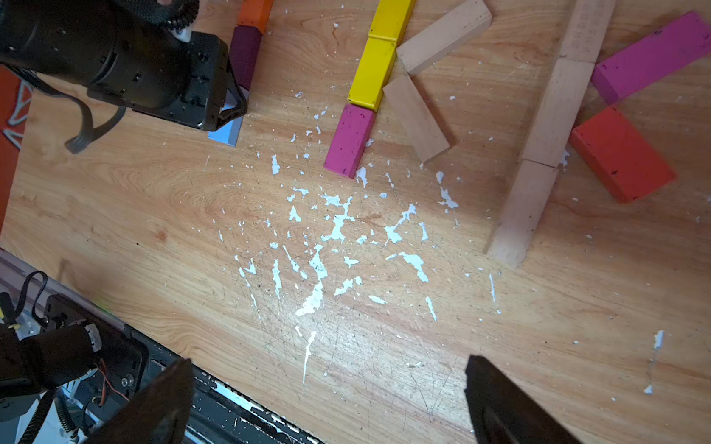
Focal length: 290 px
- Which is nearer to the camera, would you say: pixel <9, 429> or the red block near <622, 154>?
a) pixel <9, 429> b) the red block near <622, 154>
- b) the red block near <622, 154>
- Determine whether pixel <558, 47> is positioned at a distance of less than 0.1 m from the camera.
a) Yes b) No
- b) No
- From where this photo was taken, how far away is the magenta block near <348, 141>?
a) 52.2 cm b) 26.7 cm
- b) 26.7 cm
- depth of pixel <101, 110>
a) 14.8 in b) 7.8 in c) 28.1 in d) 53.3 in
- a) 14.8 in
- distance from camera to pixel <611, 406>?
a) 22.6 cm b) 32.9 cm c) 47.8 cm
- a) 22.6 cm
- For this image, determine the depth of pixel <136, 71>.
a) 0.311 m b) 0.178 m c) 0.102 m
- b) 0.178 m
